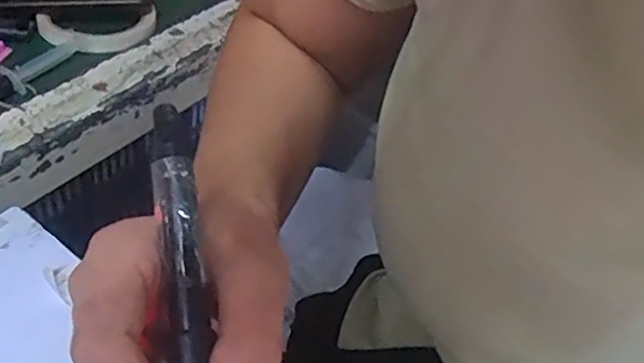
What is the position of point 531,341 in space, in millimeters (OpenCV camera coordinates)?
(74, 59, 250)

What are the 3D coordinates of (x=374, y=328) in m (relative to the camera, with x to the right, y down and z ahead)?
(0.032, 0.096, 0.425)

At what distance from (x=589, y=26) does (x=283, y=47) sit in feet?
0.676

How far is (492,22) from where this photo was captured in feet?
0.829

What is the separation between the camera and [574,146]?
0.231m

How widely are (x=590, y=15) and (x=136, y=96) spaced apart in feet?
1.086

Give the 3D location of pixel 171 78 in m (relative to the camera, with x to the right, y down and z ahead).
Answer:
(-0.117, -0.079, 0.493)

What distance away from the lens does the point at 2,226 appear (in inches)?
14.22

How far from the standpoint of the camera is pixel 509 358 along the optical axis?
0.848 ft

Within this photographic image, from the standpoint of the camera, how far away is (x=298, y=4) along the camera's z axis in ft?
1.291

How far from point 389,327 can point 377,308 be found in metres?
0.025

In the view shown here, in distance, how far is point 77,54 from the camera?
49.8 cm

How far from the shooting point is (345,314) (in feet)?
1.457

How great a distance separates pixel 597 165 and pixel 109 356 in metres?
0.165

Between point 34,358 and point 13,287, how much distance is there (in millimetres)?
50

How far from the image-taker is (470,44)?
0.265 m

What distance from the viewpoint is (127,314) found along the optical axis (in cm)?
18.7

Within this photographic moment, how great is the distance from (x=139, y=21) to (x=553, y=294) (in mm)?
414
